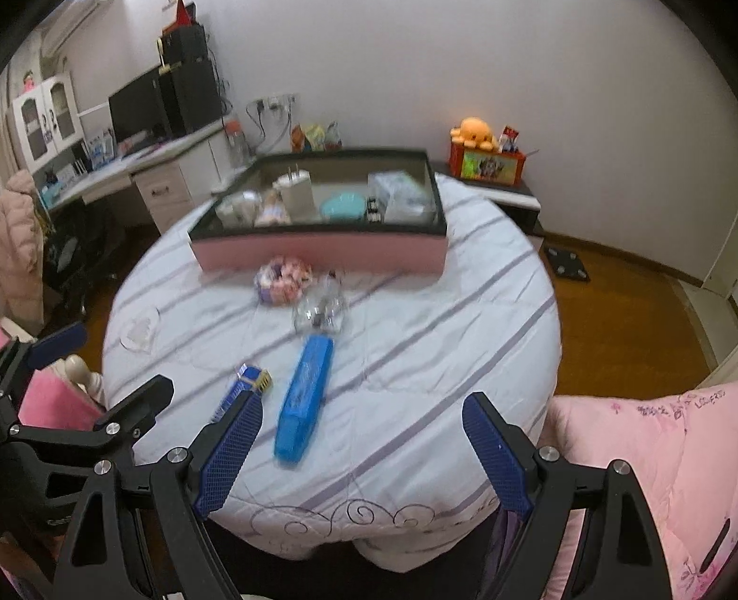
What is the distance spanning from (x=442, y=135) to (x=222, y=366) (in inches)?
55.53

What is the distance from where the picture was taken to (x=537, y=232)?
111.5 cm

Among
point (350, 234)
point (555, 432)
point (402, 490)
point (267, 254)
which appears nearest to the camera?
point (402, 490)

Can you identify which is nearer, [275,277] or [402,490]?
[402,490]

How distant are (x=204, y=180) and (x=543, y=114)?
5.365 ft

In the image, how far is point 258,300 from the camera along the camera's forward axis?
0.275m

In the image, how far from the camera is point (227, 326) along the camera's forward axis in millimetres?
252

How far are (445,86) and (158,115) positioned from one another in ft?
4.769

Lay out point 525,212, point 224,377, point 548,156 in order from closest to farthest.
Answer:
point 224,377 < point 525,212 < point 548,156

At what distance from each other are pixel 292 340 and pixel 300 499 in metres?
0.132

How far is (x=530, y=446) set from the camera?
0.071 meters

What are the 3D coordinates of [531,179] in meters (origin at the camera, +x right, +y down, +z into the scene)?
(0.869, -0.659, 1.294)

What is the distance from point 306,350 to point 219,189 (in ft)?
4.152

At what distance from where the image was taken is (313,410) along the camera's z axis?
0.189 m

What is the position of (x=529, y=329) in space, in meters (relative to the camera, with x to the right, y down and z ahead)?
(0.148, 0.025, 0.239)

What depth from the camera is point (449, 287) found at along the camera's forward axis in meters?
0.278

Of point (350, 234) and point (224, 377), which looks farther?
point (350, 234)

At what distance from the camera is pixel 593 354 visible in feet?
3.243

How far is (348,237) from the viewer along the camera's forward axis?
27.2 centimetres

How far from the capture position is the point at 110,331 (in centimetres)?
25.0

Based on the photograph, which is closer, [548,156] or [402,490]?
[402,490]

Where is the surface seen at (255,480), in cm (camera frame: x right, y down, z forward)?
(-7.6, 12.1, 15.9)

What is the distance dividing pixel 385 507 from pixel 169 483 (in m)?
0.143
